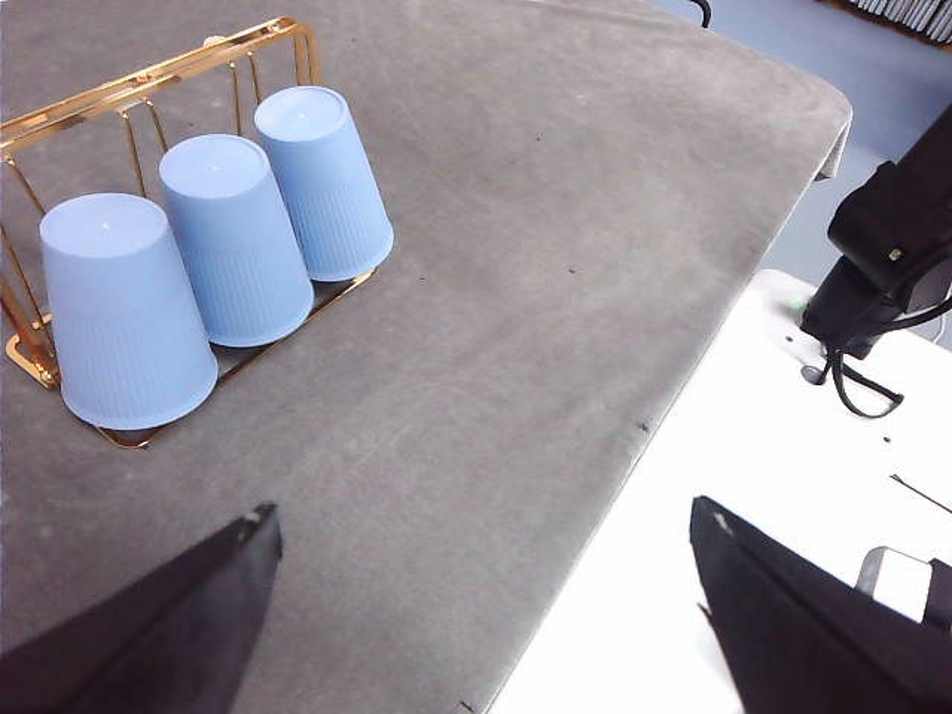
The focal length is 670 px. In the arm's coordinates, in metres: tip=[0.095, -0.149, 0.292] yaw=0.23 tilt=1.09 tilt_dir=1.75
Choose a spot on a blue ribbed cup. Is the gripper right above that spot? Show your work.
Blue ribbed cup: at (305, 125)
Where the gripper would land: below the image
Error right in the image ≈ -0.098 m
Error up in the image ≈ 0.311 m
Image right, in the arm's axes = (cos(yaw), sin(yaw)) = (cos(0.23), sin(0.23)) = (0.974, 0.228)
Image up, in the arm's axes = (-sin(yaw), cos(yaw)) = (-0.228, 0.974)
Move = error right × image right + error up × image up = -0.098 × (0.974, 0.228) + 0.311 × (-0.228, 0.974) = (-0.166, 0.281) m
Target = tip + move = (0.095, -0.149) + (-0.166, 0.281) = (-0.071, 0.132) m
Distance to move = √((-0.166)² + 0.281²) = 0.326 m
Lined up (within 0.02 m)? 0.326 ≥ 0.02, so no
